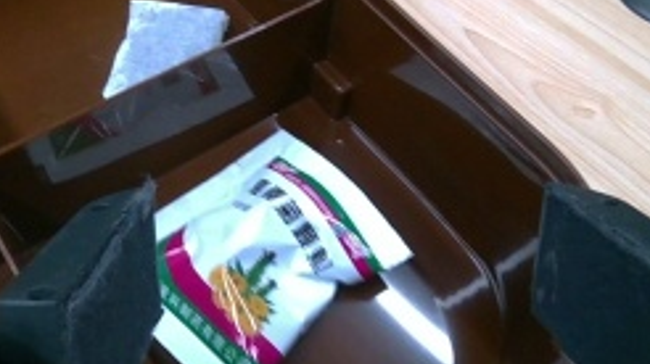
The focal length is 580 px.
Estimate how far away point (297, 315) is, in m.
0.171
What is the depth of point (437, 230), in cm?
20.1
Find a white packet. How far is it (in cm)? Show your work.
Pixel: (276, 233)
Edges: (162, 344), (346, 178)
Span in pixels = √((346 − 162)² + (344 − 178)²) = 248 px
Actual span ≈ 7.7 cm
Distance = focal length × actual span ÷ span in pixels = 580 × 7.7 ÷ 248 = 18.0 cm
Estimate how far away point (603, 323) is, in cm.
8.0
